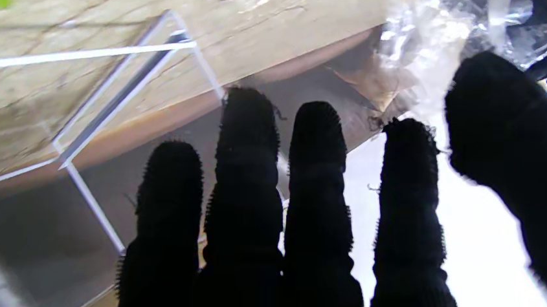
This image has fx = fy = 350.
What's the distance from my viewpoint to the spot at (5, 105)?
=> The scene depth at the spot at (5, 105) is 0.284 m.
1.3 m — is the spot at (515, 284) closer than that to the camera? Yes or no?
=> Yes
Estimate how far from the lens the spot at (268, 72) is.
=> The distance from the camera to the spot at (268, 72) is 0.636 m.
Please compute the straight-line distance between the spot at (57, 211) and the spot at (64, 74).
=> The spot at (57, 211) and the spot at (64, 74) are 0.236 m apart.
What depth would a depth sensor at the camera report for the spot at (64, 74)?
=> The camera's distance to the spot at (64, 74) comes out to 0.286 m.
